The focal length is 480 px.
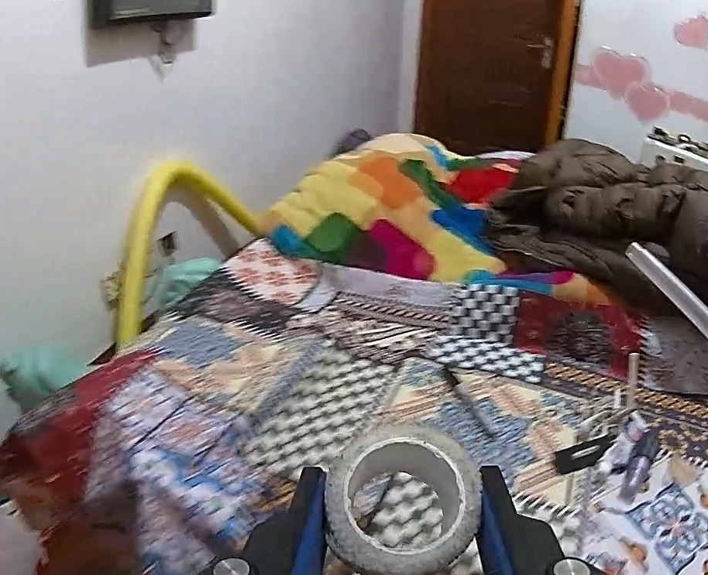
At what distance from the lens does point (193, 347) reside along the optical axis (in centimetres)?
57.5

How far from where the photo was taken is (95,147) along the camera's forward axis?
1090 mm

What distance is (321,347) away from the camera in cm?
60.0

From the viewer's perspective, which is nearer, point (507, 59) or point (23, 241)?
point (23, 241)

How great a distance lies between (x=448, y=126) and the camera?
290.9 centimetres

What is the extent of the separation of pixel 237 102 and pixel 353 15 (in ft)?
3.17

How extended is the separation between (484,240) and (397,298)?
22.1 centimetres

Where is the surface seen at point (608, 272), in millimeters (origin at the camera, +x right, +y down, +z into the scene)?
(375, -32, 639)

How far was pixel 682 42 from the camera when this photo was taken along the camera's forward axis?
5.214 feet

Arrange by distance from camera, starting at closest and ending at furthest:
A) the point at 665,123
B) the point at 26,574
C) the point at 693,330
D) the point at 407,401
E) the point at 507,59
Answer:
the point at 407,401 < the point at 693,330 < the point at 26,574 < the point at 665,123 < the point at 507,59

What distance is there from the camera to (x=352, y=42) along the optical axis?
2.18 m

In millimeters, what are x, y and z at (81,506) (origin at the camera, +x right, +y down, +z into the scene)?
(-308, 224, 422)

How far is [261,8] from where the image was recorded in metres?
1.51

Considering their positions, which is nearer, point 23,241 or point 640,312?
point 640,312

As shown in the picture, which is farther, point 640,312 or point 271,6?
point 271,6

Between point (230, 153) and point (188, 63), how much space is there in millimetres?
390

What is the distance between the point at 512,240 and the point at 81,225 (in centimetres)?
104.3

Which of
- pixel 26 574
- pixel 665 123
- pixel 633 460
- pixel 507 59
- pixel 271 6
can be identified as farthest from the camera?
pixel 507 59

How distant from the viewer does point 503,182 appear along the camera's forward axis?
1008mm

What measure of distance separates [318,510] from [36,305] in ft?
3.97

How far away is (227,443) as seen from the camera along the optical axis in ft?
1.47

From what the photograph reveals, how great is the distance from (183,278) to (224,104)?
858 millimetres

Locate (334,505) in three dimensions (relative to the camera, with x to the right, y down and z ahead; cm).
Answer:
(-0.5, 4.7, 9.7)
